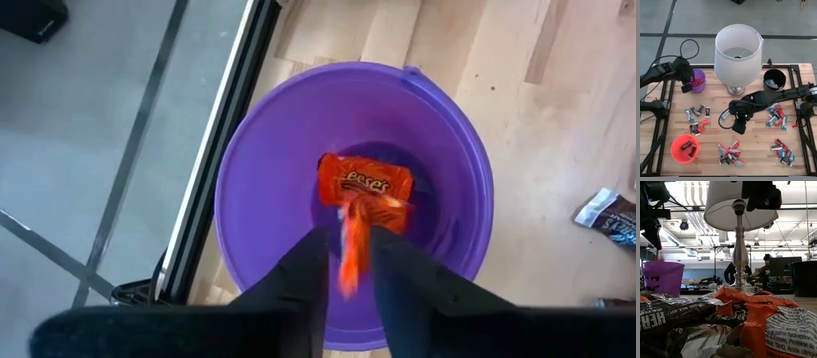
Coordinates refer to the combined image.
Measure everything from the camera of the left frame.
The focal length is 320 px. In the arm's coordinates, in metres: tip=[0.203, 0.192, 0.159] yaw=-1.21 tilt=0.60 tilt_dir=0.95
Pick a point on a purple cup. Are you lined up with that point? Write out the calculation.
Purple cup: pixel (248, 179)
Spot straight below the gripper: (406, 232)
Error right in the picture ~ -0.084 m
Error up in the picture ~ 0.034 m
Picture right, in the arm's axes = (cos(yaw), sin(yaw)) = (cos(-1.21), sin(-1.21)) = (0.353, -0.936)
Picture up, in the arm's axes = (-sin(yaw), cos(yaw)) = (0.936, 0.353)
Move = error right * picture right + error up * picture up = -0.084 * (0.353, -0.936) + 0.034 * (0.936, 0.353) = (0.002, 0.091) m
New position = tip + move = (0.203, 0.192) + (0.002, 0.091) = (0.205, 0.283) m
Distance to move = sqrt(0.002**2 + 0.091**2) = 0.091 m
Lined up (within 0.02 m)? 0.091 >= 0.02, so no
